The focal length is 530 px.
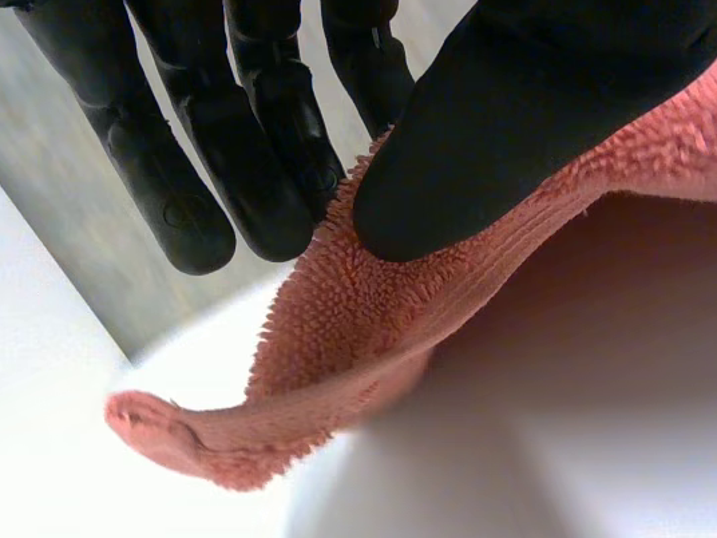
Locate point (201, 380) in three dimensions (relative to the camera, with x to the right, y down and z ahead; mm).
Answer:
(-129, 92, 426)

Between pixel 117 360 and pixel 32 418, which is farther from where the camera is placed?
pixel 117 360

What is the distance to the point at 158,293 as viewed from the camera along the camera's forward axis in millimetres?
599

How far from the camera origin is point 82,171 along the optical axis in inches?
21.70

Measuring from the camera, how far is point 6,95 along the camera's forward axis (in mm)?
521

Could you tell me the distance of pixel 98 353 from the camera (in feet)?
1.78

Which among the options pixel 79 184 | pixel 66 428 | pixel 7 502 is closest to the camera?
pixel 7 502

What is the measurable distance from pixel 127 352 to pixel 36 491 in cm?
24.6

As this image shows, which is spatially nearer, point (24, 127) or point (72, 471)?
point (72, 471)

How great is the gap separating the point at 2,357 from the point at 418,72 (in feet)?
1.59

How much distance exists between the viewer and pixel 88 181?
55.5cm

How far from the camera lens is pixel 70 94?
0.53 m

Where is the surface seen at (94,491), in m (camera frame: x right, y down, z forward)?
(-0.180, 0.152, 0.349)

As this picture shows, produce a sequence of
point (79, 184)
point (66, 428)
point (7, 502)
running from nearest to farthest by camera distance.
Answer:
point (7, 502) → point (66, 428) → point (79, 184)

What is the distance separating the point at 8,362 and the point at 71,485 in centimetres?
11.8

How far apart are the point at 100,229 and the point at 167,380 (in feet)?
0.69

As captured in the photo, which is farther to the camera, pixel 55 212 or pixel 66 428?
pixel 55 212

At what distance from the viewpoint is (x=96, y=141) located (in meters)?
0.55

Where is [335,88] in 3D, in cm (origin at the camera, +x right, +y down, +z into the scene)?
(-2.6, -19.6, 56.9)

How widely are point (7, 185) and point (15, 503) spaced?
346 millimetres

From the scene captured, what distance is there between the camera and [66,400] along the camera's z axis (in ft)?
1.50

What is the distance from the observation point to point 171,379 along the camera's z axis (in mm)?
463

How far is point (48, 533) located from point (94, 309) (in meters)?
0.30
